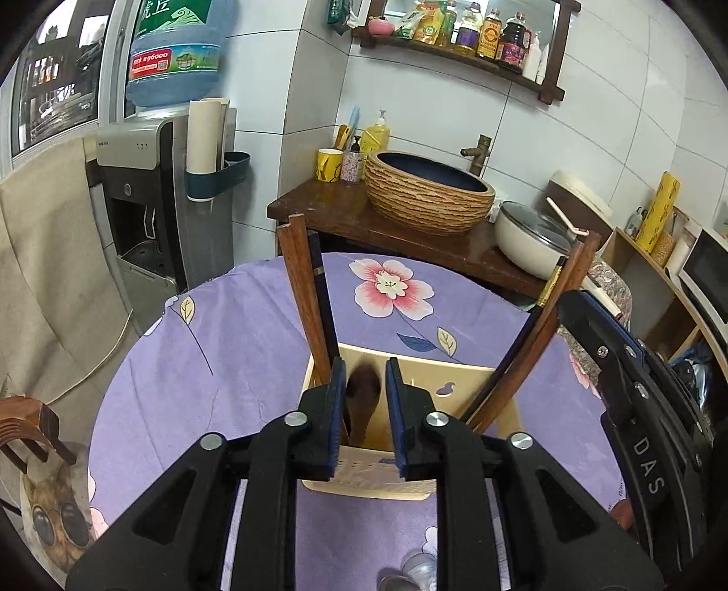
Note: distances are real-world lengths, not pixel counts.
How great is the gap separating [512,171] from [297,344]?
98.7cm

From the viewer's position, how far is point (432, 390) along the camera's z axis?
0.198 m

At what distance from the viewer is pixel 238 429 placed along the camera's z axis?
0.250m

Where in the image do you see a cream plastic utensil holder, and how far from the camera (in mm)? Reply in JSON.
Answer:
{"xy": [460, 378], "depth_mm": 190}

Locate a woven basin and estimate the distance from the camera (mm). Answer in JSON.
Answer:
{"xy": [428, 191], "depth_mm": 605}

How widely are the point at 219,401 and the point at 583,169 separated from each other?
4.283 feet

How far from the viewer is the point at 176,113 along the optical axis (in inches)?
16.29

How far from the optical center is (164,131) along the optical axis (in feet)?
1.277

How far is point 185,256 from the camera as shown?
631 mm

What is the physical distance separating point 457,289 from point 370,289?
0.599ft

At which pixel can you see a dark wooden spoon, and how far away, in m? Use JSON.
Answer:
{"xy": [362, 396], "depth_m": 0.196}

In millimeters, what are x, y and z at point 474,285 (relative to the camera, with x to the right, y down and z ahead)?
(229, -16, 547)

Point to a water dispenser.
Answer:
[141,196]

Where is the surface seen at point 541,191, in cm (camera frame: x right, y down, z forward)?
(69.8, -40.1, 88.6)

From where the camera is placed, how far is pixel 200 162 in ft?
1.570

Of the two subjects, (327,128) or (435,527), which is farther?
(327,128)

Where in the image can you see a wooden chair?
(27,432)

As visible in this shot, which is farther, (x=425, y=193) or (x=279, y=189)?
(x=279, y=189)

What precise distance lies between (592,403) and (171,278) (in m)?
0.992

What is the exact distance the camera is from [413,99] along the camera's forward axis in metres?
0.817

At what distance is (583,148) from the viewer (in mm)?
723

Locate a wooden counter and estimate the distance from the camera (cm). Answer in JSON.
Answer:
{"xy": [328, 214], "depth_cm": 69.3}

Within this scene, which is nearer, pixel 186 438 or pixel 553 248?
pixel 186 438
